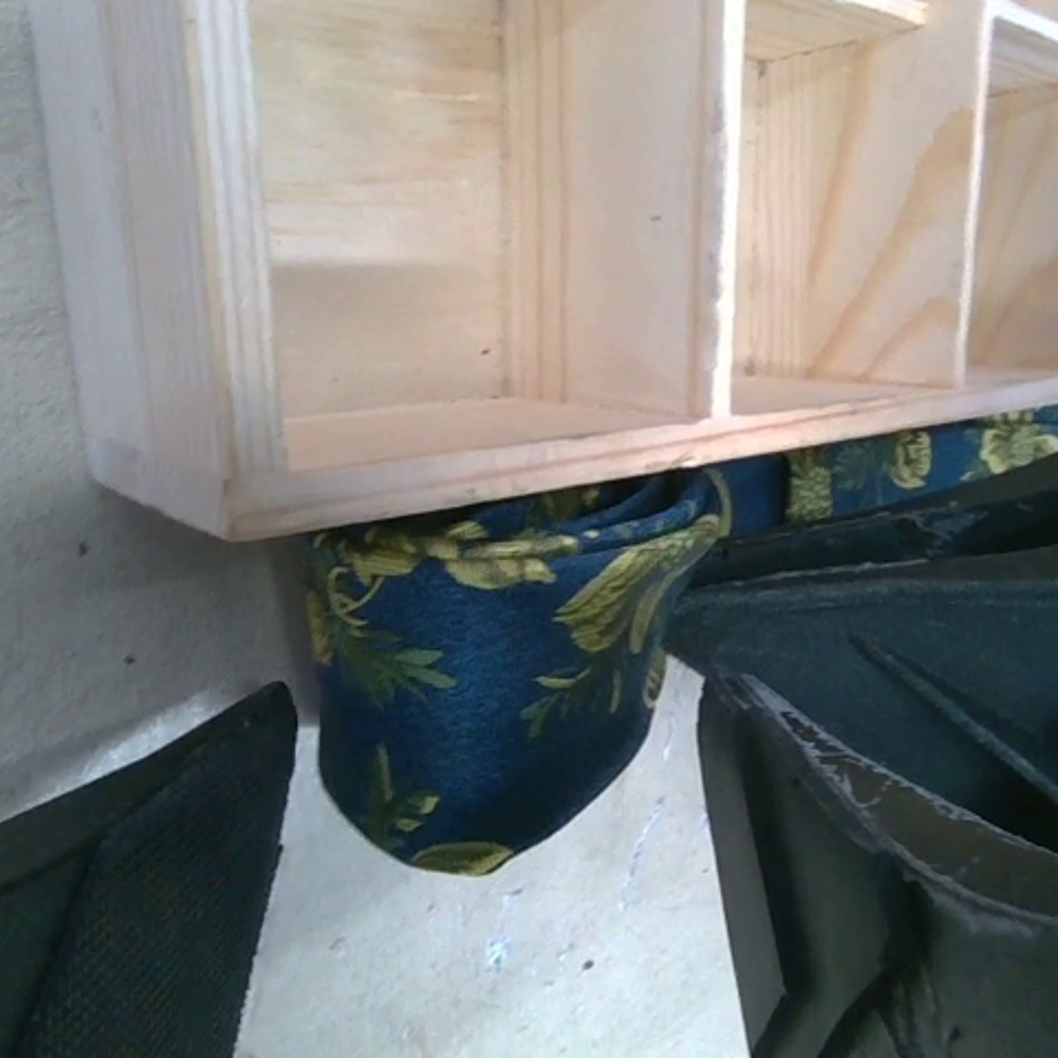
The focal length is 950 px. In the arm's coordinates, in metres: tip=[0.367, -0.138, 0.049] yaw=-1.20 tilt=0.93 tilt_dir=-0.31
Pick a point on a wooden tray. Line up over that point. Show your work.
Wooden tray: pixel (499, 247)
Spot straight below the gripper: (513, 698)
Error right in the picture ≈ 0.023 m
Error up in the picture ≈ 0.074 m
Picture right, in the arm's axes = (cos(yaw), sin(yaw)) = (cos(-1.20), sin(-1.20)) = (0.362, -0.932)
Picture up, in the arm's axes = (-sin(yaw), cos(yaw)) = (0.932, 0.362)
Move = error right · picture right + error up · picture up = 0.023 · (0.362, -0.932) + 0.074 · (0.932, 0.362) = (0.077, 0.005) m
New position = tip + move = (0.367, -0.138) + (0.077, 0.005) = (0.444, -0.133) m
Distance to move = √(0.077² + 0.005²) = 0.077 m
Lined up already (within 0.02 m)? 0.077 ≥ 0.02, so no
